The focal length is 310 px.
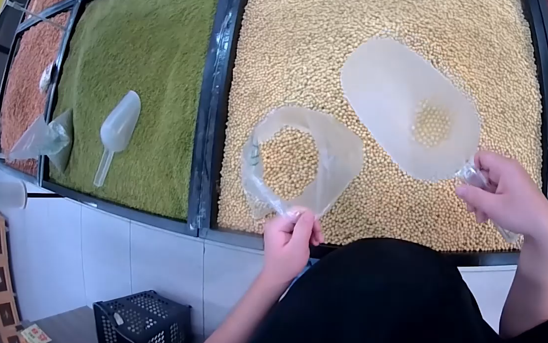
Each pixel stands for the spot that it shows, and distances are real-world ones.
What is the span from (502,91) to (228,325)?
0.686 meters

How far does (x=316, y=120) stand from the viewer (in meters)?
0.500

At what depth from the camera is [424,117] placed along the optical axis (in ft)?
1.247

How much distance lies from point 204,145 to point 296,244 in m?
0.378

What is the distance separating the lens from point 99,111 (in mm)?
755

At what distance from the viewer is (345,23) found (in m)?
0.557

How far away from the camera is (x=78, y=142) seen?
82.7 cm

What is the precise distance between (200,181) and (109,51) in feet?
1.504

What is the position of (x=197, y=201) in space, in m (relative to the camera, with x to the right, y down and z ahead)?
(-0.177, 0.071, 0.688)

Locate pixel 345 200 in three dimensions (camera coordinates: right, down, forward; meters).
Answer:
(0.146, 0.061, 0.616)

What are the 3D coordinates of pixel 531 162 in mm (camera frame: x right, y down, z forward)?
(543, -4, 478)

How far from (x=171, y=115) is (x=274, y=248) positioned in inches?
18.96

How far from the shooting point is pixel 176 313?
146.4 centimetres

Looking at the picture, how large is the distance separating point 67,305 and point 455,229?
2570 mm

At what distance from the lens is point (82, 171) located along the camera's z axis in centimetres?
85.1

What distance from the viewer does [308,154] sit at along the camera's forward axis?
0.587 m

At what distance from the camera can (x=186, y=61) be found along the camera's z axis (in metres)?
0.726

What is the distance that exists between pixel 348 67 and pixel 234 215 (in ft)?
1.436
